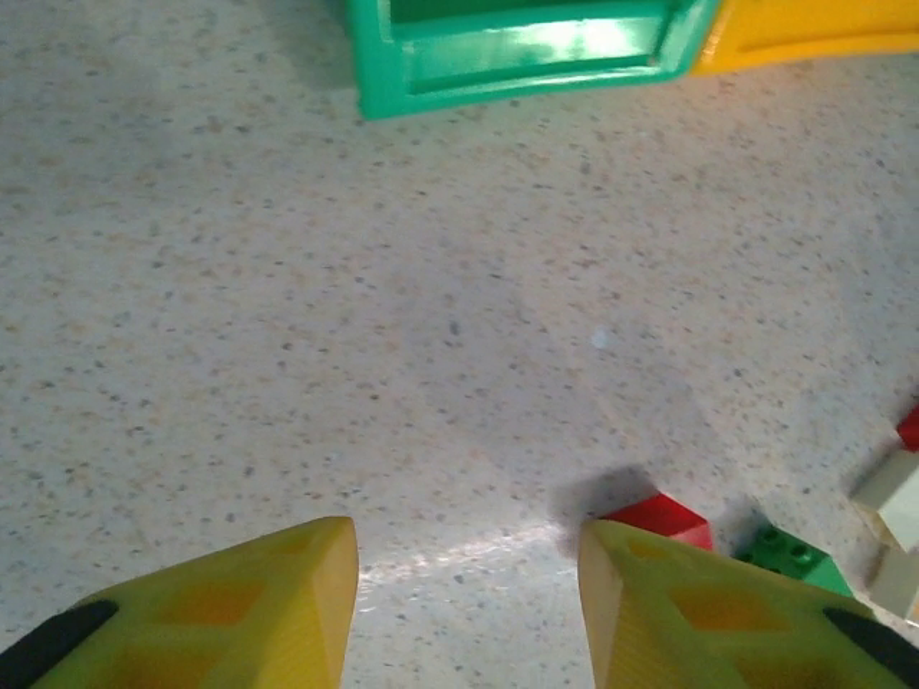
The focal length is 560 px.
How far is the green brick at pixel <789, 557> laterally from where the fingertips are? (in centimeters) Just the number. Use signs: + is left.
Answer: -14.5
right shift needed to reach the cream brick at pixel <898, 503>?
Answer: Yes.
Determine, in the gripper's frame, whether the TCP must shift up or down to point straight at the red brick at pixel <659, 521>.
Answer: down
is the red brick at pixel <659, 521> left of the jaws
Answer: No.
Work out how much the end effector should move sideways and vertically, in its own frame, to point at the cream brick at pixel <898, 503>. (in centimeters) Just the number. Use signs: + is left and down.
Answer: (-20.9, 11.8)
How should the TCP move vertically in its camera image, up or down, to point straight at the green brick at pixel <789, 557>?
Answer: down
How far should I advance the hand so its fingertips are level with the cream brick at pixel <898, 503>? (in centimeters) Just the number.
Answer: 14.0
